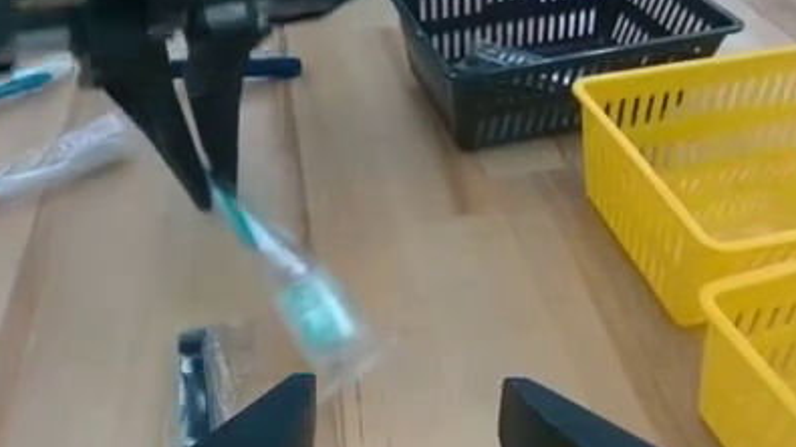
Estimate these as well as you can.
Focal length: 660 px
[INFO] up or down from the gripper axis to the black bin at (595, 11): up
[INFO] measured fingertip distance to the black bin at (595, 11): 0.379 metres
